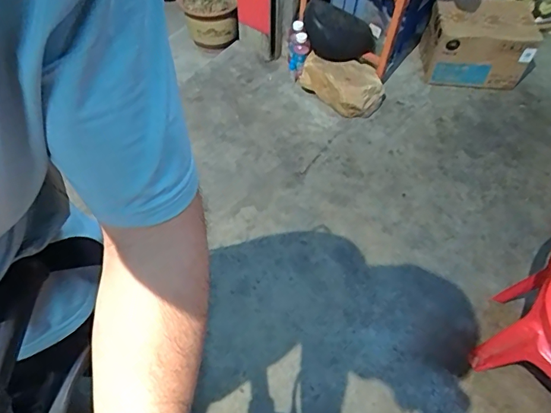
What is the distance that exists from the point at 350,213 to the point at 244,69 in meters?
0.86

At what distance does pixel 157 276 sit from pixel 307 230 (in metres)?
1.20

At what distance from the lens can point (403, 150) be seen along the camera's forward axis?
1683mm

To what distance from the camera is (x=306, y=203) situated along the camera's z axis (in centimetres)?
156.7

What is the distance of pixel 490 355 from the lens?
1.23m

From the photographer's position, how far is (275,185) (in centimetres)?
159.0

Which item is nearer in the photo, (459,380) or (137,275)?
(137,275)

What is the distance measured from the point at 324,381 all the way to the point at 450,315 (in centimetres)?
45.6

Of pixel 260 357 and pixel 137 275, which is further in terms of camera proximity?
pixel 260 357

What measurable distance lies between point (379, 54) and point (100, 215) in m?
1.70

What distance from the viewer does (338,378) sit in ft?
4.08

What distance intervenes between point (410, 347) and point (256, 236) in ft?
1.94

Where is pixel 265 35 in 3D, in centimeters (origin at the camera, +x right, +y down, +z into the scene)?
(-4.6, -75.2, 196.0)

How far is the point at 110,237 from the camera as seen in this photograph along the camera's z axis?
0.33 m

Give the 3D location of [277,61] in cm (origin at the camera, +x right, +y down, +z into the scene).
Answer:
(0.9, -63.4, 194.3)

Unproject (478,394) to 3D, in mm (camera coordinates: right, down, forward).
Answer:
(575, 533, 1256)

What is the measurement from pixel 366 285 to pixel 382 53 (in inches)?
37.50

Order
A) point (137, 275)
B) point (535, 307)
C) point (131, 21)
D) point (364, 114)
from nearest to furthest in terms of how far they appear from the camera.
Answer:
point (131, 21) → point (137, 275) → point (535, 307) → point (364, 114)

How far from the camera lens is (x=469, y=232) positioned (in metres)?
1.52

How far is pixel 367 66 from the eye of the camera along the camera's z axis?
1767mm

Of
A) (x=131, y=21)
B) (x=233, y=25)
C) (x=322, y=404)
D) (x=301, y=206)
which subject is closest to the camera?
(x=131, y=21)

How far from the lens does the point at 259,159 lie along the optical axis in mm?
1665

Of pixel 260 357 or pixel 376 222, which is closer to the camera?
pixel 260 357
